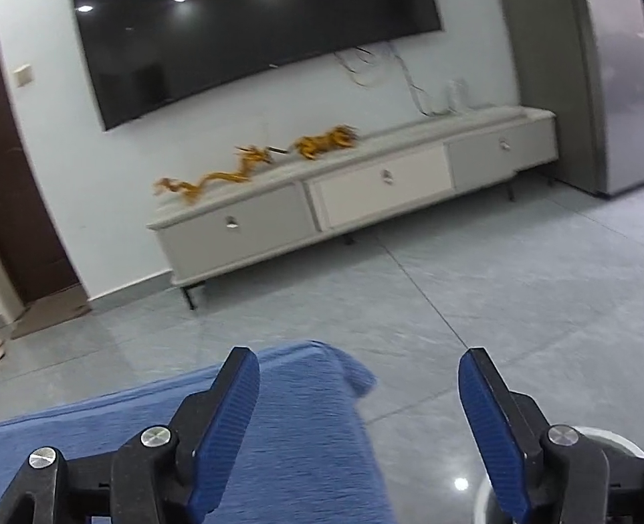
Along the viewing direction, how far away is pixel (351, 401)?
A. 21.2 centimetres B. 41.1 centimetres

B.

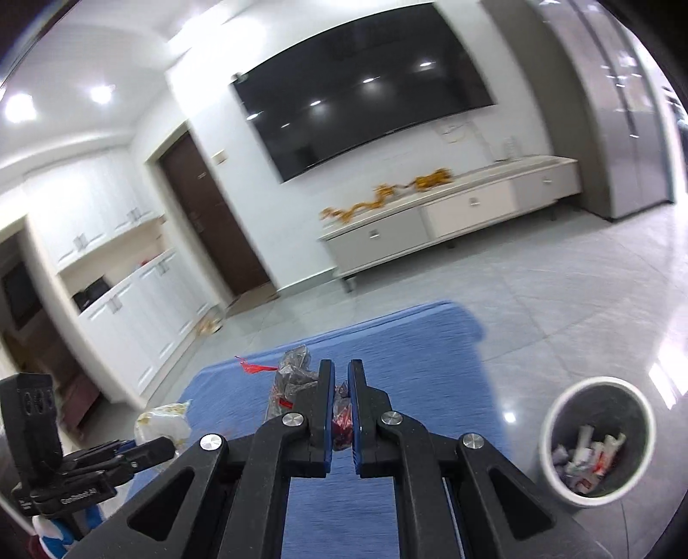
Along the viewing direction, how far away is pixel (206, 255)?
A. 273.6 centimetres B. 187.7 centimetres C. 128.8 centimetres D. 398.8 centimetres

A.

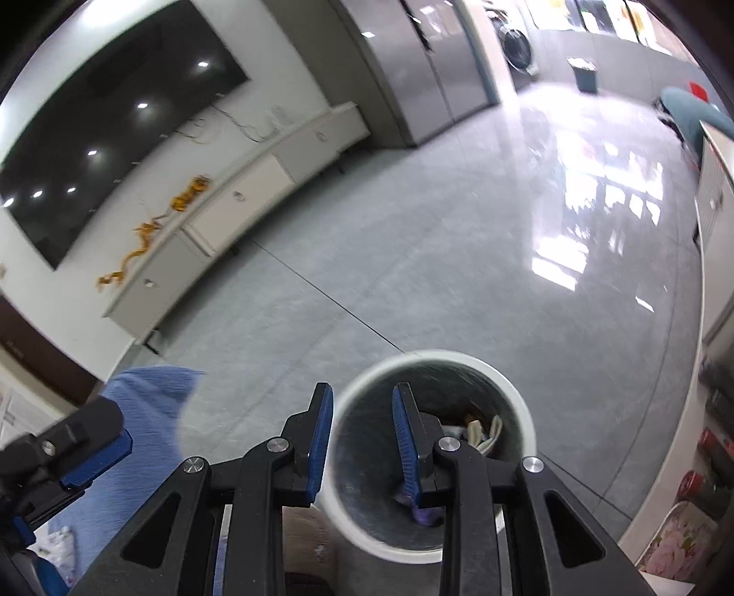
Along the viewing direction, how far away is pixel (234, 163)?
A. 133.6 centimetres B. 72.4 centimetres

A.

